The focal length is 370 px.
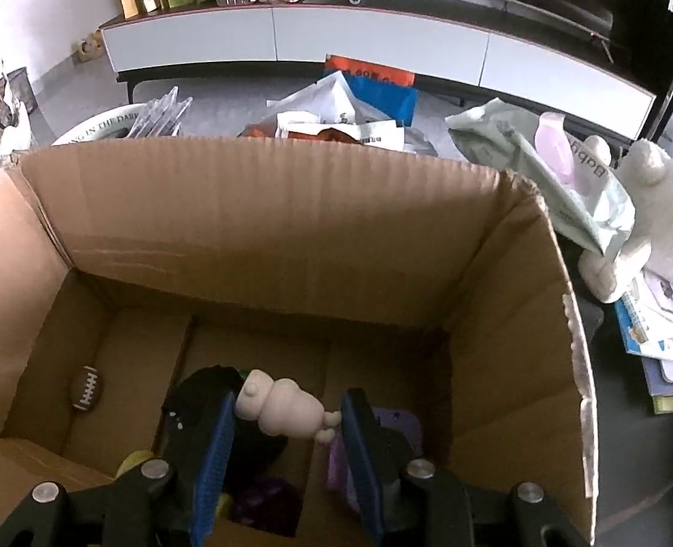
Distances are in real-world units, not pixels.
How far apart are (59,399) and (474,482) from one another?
0.719ft

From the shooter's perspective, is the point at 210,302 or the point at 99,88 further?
the point at 99,88

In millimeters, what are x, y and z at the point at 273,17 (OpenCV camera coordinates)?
(-160, -780, 929)

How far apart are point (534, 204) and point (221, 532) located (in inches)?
5.90

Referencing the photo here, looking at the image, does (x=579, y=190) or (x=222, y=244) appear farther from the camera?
(x=579, y=190)

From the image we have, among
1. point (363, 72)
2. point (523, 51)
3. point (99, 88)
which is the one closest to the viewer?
point (363, 72)

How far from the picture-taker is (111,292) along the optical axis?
20.4cm

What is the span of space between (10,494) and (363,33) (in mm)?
1197

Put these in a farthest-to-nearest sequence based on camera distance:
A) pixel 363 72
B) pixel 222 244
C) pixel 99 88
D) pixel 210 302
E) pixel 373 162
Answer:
pixel 99 88
pixel 363 72
pixel 210 302
pixel 222 244
pixel 373 162

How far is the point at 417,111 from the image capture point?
122.6cm

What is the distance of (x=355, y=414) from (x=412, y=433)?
88 mm

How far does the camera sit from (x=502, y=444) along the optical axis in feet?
0.330

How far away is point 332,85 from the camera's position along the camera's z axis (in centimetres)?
20.8

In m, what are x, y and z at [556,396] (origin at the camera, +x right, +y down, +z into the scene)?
(0.059, 0.031, 0.082)

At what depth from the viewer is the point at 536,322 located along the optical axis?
3.92 inches

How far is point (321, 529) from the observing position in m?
0.159

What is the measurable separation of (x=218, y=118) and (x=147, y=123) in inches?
40.36

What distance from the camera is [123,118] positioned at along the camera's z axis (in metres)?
0.306

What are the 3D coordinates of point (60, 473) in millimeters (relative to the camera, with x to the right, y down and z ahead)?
(-100, 74, 95)

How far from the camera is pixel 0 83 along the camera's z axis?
205 millimetres

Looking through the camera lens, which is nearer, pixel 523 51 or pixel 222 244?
pixel 222 244

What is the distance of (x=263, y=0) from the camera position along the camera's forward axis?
88.8 cm

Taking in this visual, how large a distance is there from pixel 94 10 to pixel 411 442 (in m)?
3.208
